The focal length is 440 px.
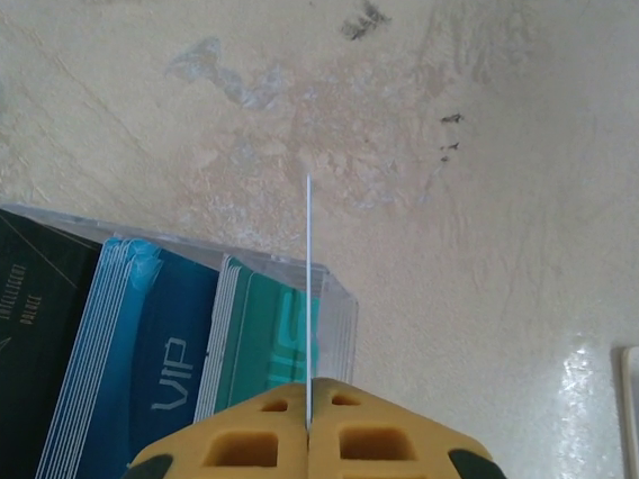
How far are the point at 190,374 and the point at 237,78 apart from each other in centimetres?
15.3

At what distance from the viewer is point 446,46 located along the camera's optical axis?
24.3cm

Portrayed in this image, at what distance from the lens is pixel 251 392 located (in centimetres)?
13.0

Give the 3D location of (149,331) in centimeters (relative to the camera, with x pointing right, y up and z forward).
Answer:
(-4.9, -2.6, 12.3)

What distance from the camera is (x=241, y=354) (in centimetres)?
12.8

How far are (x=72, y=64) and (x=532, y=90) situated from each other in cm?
24.1

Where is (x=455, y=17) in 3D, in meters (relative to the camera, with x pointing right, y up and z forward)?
(0.077, 0.127, 0.251)

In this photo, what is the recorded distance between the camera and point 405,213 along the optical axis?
20.6 centimetres

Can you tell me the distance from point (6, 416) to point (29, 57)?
18.6cm

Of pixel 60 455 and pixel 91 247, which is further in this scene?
pixel 91 247

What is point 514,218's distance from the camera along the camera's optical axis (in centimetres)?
21.1

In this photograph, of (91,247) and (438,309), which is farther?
(438,309)

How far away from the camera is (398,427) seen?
0.071m

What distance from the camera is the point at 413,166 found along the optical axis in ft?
0.705

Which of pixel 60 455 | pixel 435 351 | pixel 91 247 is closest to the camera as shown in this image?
pixel 60 455

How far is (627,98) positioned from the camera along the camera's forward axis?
0.244 metres

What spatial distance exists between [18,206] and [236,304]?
124 mm
